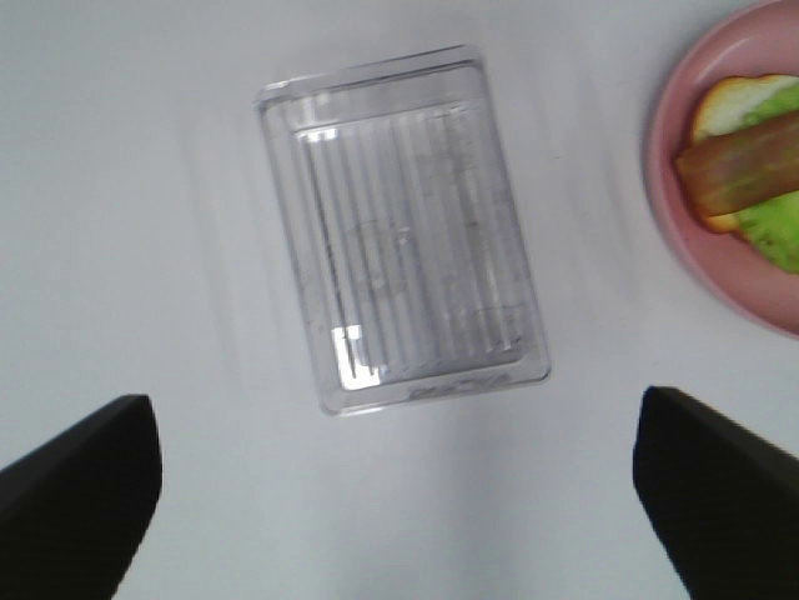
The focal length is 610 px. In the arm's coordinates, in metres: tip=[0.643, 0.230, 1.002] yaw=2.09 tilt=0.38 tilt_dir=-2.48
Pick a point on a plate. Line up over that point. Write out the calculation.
Plate: at (753, 44)
Where the gripper would land: (412, 329)
Gap right in the picture ~ 0.206 m
Gap up in the picture ~ 0.178 m
Picture right, in the arm's axes = (cos(yaw), sin(yaw)) = (cos(2.09), sin(2.09)) = (-0.496, 0.868)
Picture up, in the arm's axes = (-sin(yaw), cos(yaw)) = (-0.868, -0.496)
Move = gap right * picture right + gap up * picture up = 0.206 * (-0.496, 0.868) + 0.178 * (-0.868, -0.496) = (-0.257, 0.091) m
Target = tip + move = (0.643, 0.230) + (-0.257, 0.091) = (0.386, 0.321) m
Length of the move = sqrt((-0.257)**2 + 0.091**2) = 0.273 m
Lined up before moving (within 0.02 m)? 0.273 >= 0.02, so no
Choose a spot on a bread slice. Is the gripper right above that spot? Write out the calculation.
Bread slice: at (733, 96)
Where the gripper would land: (412, 329)
Gap right in the picture ~ 0.188 m
Gap up in the picture ~ 0.143 m
Picture right, in the arm's axes = (cos(yaw), sin(yaw)) = (cos(2.09), sin(2.09)) = (-0.496, 0.868)
Picture up, in the arm's axes = (-sin(yaw), cos(yaw)) = (-0.868, -0.496)
Move = gap right * picture right + gap up * picture up = 0.188 * (-0.496, 0.868) + 0.143 * (-0.868, -0.496) = (-0.217, 0.092) m
Target = tip + move = (0.643, 0.230) + (-0.217, 0.092) = (0.426, 0.322) m
Length of the move = sqrt((-0.217)**2 + 0.092**2) = 0.236 m
Lined up (within 0.02 m)? 0.236 >= 0.02, so no
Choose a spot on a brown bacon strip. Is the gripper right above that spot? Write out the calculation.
Brown bacon strip: at (744, 168)
Where the gripper would land: (412, 329)
Gap right in the picture ~ 0.186 m
Gap up in the picture ~ 0.098 m
Picture right, in the arm's axes = (cos(yaw), sin(yaw)) = (cos(2.09), sin(2.09)) = (-0.496, 0.868)
Picture up, in the arm's axes = (-sin(yaw), cos(yaw)) = (-0.868, -0.496)
Move = gap right * picture right + gap up * picture up = 0.186 * (-0.496, 0.868) + 0.098 * (-0.868, -0.496) = (-0.177, 0.113) m
Target = tip + move = (0.643, 0.230) + (-0.177, 0.113) = (0.466, 0.343) m
Length of the move = sqrt((-0.177)**2 + 0.113**2) = 0.210 m
Lined up (within 0.02 m)? 0.210 >= 0.02, so no
